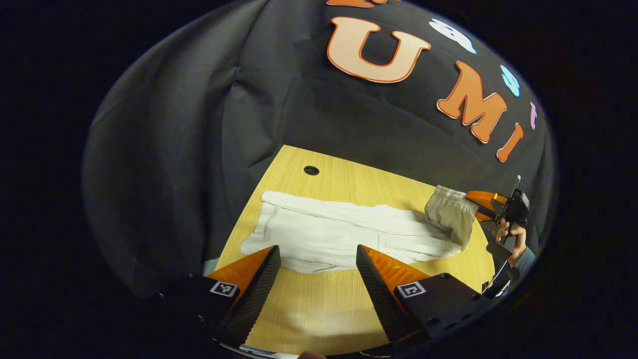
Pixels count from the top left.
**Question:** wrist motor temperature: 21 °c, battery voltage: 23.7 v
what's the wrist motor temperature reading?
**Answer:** 21 °c

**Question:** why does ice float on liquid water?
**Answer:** ice is less dense than liquid water, so it floats.

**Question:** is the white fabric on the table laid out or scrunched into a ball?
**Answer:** it's mostly laid out across the table.

**Question:** Give me the range from the camera to the spot at pixel (x=346, y=221).
**Answer:** Roughly 0.413 meters.

**Question:** What's the z-distance of the black booth cloth at (x=199, y=149) from the camera?
**Answer:** 0.416 meters from the camera.

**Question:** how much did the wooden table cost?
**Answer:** can't tell that from a photo.

**Question:** How much further from the lens than the spot at pixel (x=310, y=245) is the spot at pixel (x=390, y=228)?
**Answer:** Looks like 0.096 meters.

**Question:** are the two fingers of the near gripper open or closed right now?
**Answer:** the near gripper is open, with a gap between its fingers.

